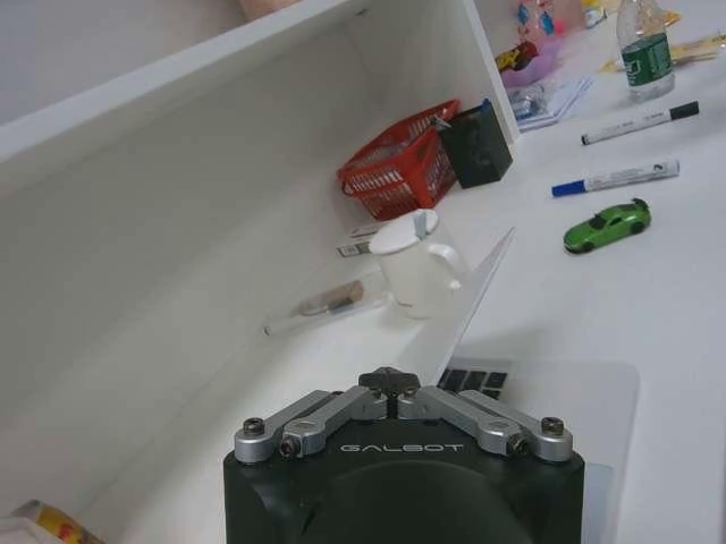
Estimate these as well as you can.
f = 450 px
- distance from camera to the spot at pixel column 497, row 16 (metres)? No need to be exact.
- 1.34 metres
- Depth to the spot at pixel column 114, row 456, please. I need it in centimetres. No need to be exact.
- 54 centimetres
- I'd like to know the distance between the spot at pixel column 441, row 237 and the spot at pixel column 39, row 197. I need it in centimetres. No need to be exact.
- 45 centimetres
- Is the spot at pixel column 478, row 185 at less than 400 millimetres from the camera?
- nope
